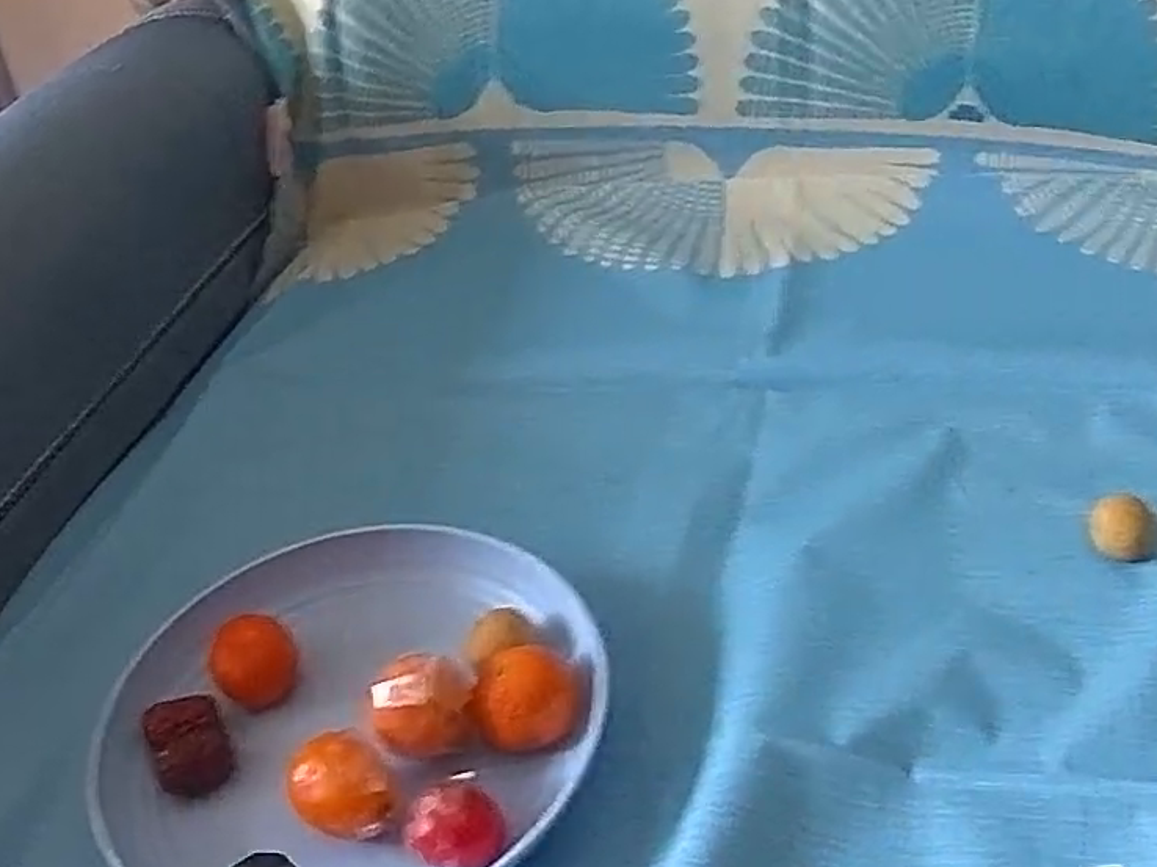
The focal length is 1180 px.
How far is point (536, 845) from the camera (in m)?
0.38
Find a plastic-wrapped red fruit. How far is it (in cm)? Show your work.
Location: (460, 830)
Edges: (421, 794), (491, 863)
Apparent size = sqrt((491 - 421)**2 + (863 - 794)**2) = 98 px
Physical size ~ 3.1 cm
Distance = focal length * physical size / apparent size = 1180 * 3.1 / 98 = 37.3 cm
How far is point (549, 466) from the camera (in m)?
0.53
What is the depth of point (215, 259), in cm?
66.0
